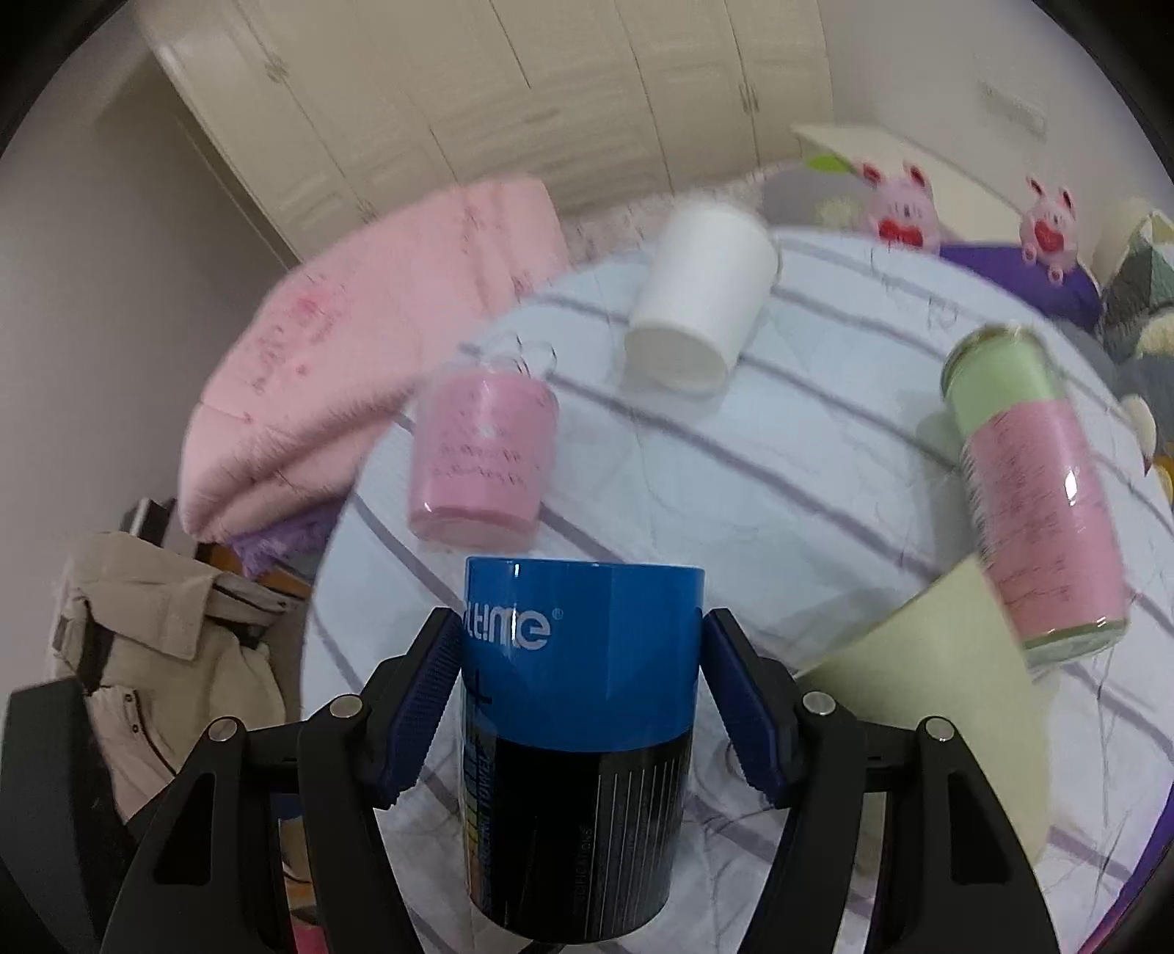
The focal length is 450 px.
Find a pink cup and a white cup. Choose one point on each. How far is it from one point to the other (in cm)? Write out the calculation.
Pink cup: at (483, 455), depth ~ 17.4 cm
White cup: at (715, 269), depth ~ 18.4 cm
Gap across the image ~ 13.5 cm
Depth gap = 18.4 - 17.4 = 1.0 cm
Total distance = sqrt(gap across the image**2 + depth gap**2) = sqrt(13.5**2 + 1.0**2) = 13.5 cm
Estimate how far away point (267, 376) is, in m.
0.707
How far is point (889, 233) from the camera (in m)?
0.360
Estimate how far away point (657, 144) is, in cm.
129.7
